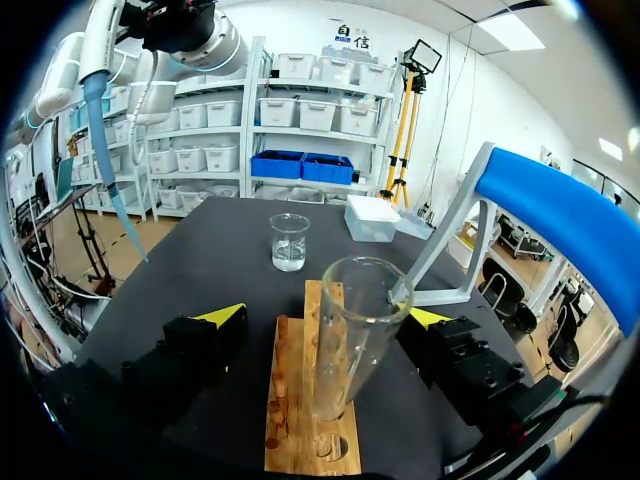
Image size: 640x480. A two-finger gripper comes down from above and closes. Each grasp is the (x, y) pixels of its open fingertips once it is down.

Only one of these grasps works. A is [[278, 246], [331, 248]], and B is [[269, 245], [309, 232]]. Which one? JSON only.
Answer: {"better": "B", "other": "finger_hits_object"}

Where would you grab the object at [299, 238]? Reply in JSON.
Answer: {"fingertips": [[263, 236], [314, 238]]}

